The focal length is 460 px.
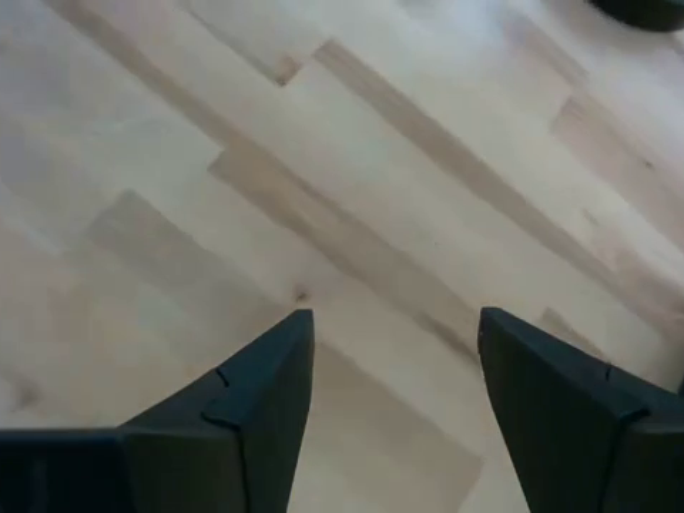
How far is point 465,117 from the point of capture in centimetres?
26.3

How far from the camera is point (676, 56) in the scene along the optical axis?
30.5cm

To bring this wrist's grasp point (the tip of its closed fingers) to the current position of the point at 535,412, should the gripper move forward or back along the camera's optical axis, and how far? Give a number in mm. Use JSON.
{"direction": "back", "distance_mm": 29}

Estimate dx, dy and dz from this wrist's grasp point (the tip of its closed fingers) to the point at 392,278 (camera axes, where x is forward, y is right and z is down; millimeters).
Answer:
(130, 10, -7)

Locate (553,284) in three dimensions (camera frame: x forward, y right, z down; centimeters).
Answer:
(25.7, 12.0, 1.6)

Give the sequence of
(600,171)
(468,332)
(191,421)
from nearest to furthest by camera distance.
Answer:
1. (191,421)
2. (468,332)
3. (600,171)

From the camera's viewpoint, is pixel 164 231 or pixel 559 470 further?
pixel 164 231

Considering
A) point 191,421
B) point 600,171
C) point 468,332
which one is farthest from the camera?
point 600,171

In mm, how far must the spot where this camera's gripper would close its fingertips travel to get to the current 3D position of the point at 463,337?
143

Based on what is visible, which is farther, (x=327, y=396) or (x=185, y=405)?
(x=327, y=396)

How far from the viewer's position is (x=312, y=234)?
234mm

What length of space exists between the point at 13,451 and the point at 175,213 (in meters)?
0.200

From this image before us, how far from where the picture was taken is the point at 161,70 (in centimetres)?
23.3

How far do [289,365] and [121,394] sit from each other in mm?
159

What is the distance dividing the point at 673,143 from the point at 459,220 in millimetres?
168

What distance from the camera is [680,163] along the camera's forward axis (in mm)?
290

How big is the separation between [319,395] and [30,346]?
12.6cm

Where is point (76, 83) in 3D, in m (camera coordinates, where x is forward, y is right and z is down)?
(0.224, -0.126, -0.082)

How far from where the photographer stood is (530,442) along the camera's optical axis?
3.19 inches

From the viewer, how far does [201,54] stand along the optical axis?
0.783ft

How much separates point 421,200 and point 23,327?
19.4cm

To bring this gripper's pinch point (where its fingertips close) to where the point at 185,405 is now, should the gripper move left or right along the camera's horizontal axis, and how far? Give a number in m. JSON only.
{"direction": "left", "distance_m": 0.037}

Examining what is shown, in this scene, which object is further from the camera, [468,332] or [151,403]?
[468,332]

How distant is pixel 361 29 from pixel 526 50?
10.6 cm

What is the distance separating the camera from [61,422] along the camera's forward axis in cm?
19.9

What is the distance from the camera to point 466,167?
0.846 feet

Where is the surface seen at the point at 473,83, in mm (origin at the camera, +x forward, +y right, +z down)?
(269, 78, -102)
